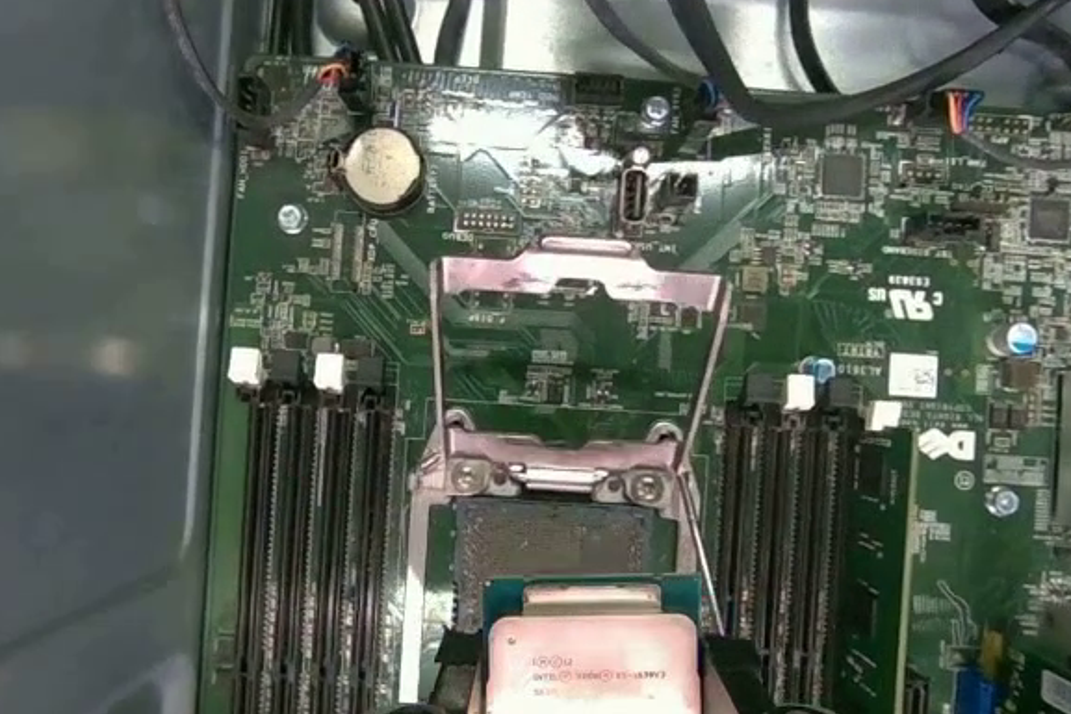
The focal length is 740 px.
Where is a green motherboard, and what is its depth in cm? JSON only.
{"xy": [795, 340], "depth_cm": 19.8}
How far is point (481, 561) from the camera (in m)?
0.192
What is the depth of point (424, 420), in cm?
19.5
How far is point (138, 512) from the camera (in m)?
0.162
